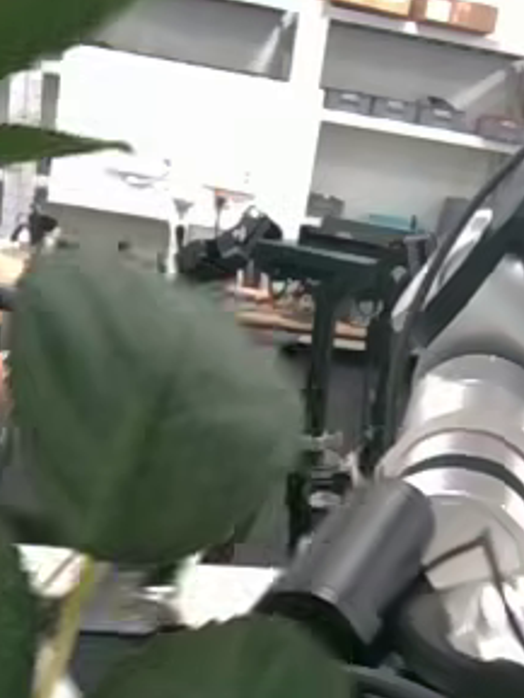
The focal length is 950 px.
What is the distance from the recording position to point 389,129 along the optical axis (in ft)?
16.82

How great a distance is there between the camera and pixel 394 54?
539.5 centimetres

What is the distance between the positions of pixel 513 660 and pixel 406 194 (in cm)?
504.9

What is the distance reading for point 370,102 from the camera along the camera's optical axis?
5.20m

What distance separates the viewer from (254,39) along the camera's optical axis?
5.31 m

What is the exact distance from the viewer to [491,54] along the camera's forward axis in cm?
543.5

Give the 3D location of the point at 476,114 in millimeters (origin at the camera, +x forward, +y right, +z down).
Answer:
(5450, 1179, -1261)

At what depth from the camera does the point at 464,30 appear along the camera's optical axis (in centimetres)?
536.9

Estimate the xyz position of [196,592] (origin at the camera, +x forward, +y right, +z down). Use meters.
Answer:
(0.961, -0.068, 0.254)

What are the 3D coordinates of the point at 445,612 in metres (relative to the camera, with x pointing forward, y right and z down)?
(0.269, 0.054, 0.077)

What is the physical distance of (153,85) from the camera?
354.7 cm

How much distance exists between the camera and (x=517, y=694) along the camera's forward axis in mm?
245

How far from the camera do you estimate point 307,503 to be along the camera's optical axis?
127.1 cm
